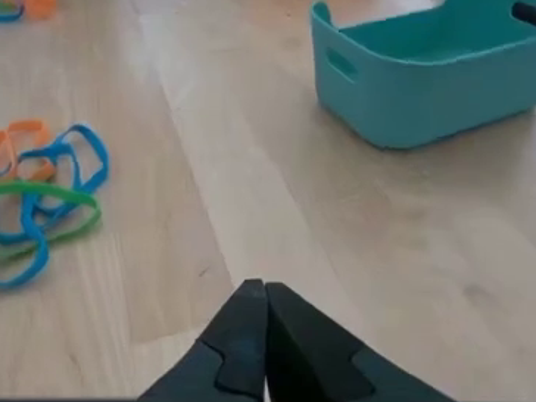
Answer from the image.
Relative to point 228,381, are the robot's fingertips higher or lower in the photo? In the photo, the robot's fingertips appear higher than point 228,381.
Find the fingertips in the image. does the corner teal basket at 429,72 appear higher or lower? In the image, the corner teal basket at 429,72 appears higher than the fingertips.
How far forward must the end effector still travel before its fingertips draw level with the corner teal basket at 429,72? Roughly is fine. 14 cm or so.
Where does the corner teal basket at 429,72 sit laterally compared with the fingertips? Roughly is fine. That's 9 cm to the right.
